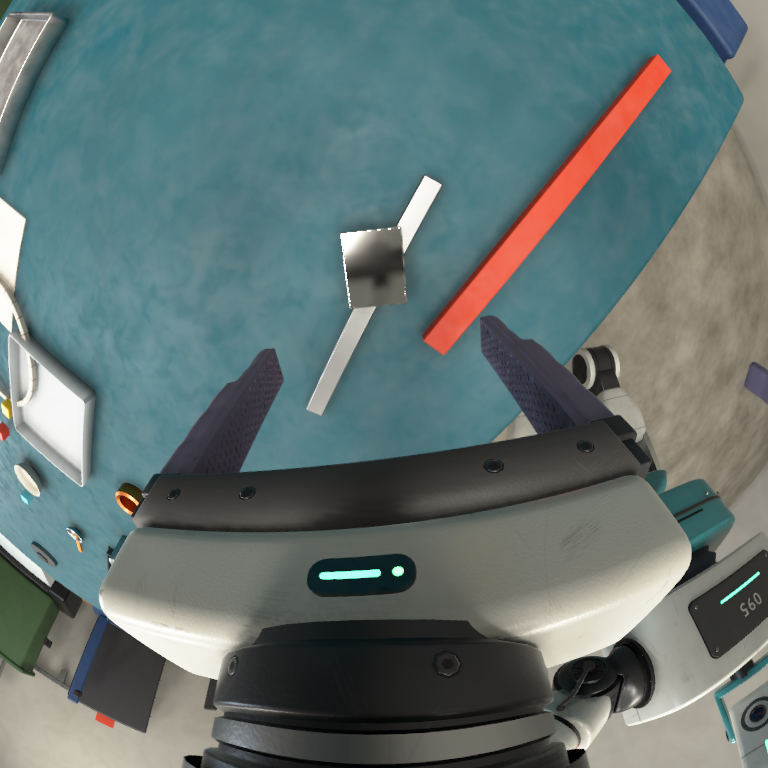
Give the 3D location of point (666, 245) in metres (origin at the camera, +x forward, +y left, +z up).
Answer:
(1.014, -1.231, 0.604)

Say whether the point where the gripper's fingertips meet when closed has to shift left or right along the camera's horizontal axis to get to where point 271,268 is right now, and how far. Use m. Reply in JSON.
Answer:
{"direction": "left", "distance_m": 0.117}

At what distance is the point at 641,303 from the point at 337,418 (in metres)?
1.44

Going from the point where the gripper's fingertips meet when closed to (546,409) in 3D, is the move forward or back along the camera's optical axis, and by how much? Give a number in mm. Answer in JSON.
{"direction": "back", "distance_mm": 91}

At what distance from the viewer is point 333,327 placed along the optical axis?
365mm

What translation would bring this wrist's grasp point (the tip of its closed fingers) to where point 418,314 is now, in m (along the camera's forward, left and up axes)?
(0.153, -0.041, 0.054)

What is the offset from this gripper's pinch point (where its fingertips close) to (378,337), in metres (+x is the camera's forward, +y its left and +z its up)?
(0.165, 0.003, 0.030)

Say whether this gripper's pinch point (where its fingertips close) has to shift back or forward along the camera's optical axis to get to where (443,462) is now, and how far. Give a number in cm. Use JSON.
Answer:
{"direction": "back", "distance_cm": 13.2}

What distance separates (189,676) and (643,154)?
21.609 feet

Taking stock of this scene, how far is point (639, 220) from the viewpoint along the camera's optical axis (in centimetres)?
30.0

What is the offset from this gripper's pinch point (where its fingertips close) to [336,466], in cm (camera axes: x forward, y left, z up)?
(-12.7, 0.8, -4.2)

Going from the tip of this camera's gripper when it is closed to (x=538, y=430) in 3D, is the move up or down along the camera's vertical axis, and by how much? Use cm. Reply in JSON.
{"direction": "down", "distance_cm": 4.1}

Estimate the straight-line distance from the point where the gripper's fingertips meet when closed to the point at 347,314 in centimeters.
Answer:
16.5

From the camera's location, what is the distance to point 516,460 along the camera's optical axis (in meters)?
0.07

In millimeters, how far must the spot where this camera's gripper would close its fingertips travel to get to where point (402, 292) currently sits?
144

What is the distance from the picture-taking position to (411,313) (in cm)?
36.0

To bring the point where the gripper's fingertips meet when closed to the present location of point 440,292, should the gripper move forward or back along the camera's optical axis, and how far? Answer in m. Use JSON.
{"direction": "forward", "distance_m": 0.142}

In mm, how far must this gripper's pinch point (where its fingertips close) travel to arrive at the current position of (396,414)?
222

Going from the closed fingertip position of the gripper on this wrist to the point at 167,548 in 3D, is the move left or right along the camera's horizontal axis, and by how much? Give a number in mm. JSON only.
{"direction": "left", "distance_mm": 45}

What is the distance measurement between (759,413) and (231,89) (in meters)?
3.52
